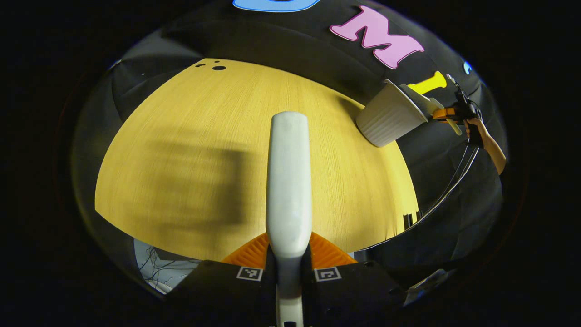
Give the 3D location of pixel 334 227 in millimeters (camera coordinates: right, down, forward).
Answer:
(90, 142, 263)

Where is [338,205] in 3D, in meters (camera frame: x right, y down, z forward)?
(0.105, 0.097, 0.293)

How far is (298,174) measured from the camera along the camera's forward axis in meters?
0.113

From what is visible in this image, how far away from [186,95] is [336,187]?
0.464 meters

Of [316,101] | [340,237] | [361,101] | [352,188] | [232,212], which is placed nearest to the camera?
[232,212]

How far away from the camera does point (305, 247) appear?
0.097m

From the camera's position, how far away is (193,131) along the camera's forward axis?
234mm

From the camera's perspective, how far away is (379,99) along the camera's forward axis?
1.266 ft

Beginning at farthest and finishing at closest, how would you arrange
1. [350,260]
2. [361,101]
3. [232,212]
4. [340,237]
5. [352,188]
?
1. [361,101]
2. [352,188]
3. [340,237]
4. [232,212]
5. [350,260]

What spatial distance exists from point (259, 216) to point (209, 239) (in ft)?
0.306

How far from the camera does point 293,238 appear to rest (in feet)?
0.310

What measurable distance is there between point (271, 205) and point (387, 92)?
1.712 ft

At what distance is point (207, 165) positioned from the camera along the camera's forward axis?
0.219 meters

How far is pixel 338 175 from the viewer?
0.336 meters

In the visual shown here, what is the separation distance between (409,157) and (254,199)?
2.994 feet

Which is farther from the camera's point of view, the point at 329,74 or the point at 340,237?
the point at 329,74

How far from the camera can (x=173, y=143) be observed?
8.05 inches

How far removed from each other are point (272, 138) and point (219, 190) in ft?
0.479

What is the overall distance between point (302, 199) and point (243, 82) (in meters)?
0.445

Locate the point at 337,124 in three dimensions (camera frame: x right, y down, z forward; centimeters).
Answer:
(15.3, -15.6, 44.3)

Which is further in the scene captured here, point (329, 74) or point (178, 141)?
point (329, 74)

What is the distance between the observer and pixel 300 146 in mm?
124
